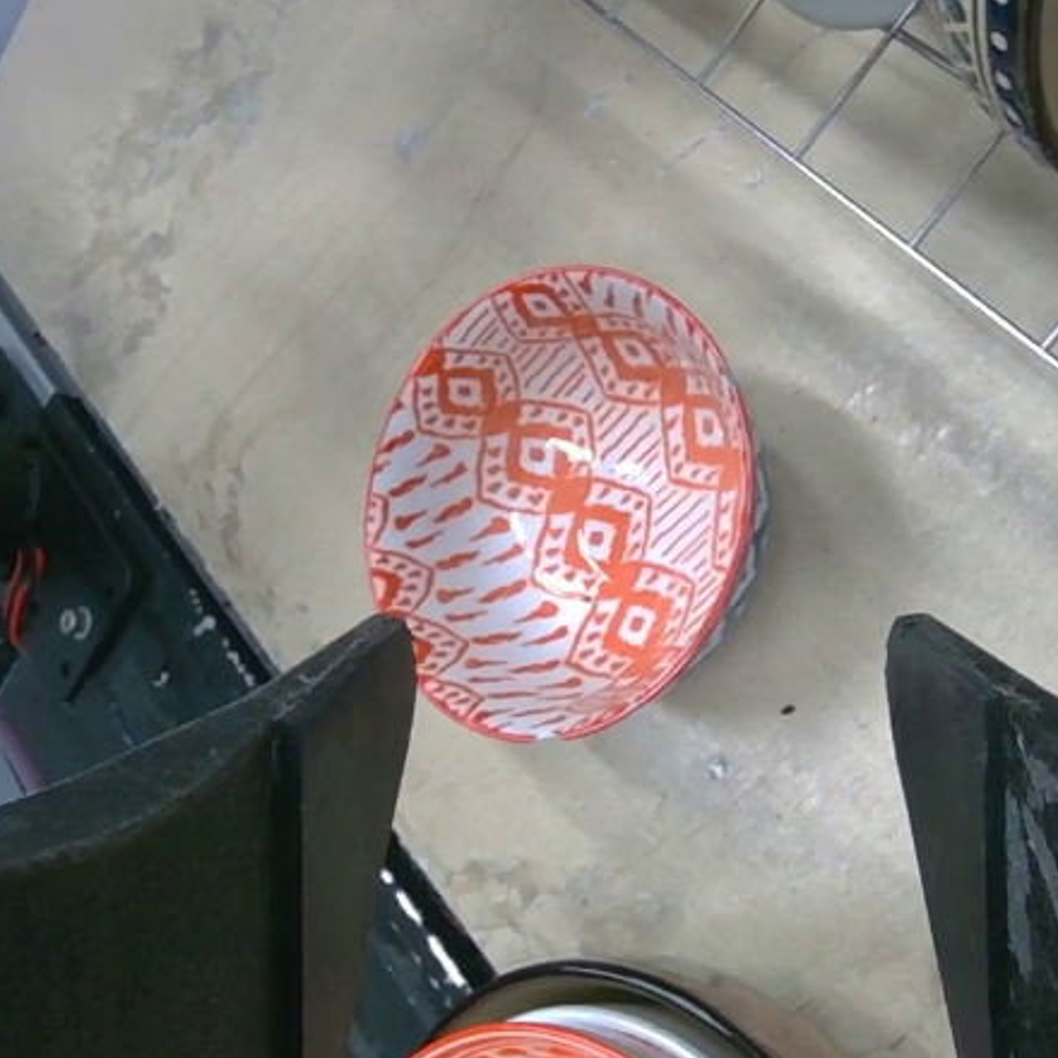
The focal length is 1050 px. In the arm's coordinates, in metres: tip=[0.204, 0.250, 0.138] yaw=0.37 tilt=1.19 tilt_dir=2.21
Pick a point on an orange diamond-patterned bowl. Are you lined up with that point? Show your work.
Orange diamond-patterned bowl: pixel (568, 479)
Going straight down, the gripper lands at: (940, 681)
Error right in the picture ≈ -0.102 m
Error up in the picture ≈ 0.061 m
Picture right, in the arm's axes = (cos(yaw), sin(yaw)) = (cos(0.37), sin(0.37)) = (0.932, 0.362)
Picture up, in the arm's axes = (-sin(yaw), cos(yaw)) = (-0.362, 0.932)
Move = error right × picture right + error up × picture up = -0.102 × (0.932, 0.362) + 0.061 × (-0.362, 0.932) = (-0.117, 0.020) m
Target = tip + move = (0.204, 0.250) + (-0.117, 0.020) = (0.087, 0.270) m
Distance to move = √((-0.117)² + 0.020²) = 0.119 m
Lined up (within 0.02 m)? 0.119 ≥ 0.02, so no
